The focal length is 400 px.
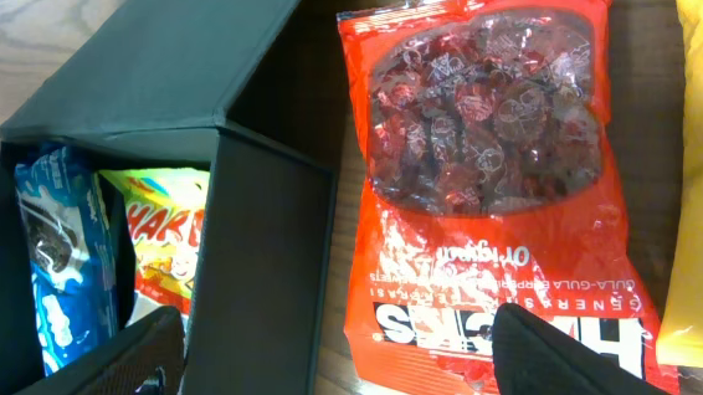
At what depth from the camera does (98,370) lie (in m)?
0.062

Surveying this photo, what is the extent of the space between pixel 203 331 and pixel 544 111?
142 mm

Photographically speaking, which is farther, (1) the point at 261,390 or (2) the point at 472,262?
(1) the point at 261,390

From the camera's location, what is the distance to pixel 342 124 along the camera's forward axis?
0.211 meters

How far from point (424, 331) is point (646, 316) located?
71mm

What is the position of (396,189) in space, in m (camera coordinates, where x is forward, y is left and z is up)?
(0.156, -0.017, 0.003)

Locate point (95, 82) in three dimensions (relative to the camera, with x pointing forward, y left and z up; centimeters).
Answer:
(21.5, 14.3, 6.4)

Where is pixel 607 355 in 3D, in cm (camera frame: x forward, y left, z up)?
(12.9, -8.0, -4.9)

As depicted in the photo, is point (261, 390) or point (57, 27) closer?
point (261, 390)

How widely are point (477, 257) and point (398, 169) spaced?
0.143 ft

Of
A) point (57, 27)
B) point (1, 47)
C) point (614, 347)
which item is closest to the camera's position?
point (614, 347)

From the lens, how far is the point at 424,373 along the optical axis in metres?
0.161

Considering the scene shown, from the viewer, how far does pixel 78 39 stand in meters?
0.373

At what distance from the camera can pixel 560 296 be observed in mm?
132

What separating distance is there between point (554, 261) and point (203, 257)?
119 millimetres

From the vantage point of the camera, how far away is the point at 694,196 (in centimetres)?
12.7

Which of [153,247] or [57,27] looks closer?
[153,247]

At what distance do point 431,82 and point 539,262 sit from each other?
76 millimetres

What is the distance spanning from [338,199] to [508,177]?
90 mm

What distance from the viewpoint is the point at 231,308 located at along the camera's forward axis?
0.154 meters

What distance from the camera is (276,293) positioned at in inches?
6.90

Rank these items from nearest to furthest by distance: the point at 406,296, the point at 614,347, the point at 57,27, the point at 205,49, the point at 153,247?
the point at 614,347 → the point at 406,296 → the point at 205,49 → the point at 153,247 → the point at 57,27

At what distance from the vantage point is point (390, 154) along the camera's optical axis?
160mm
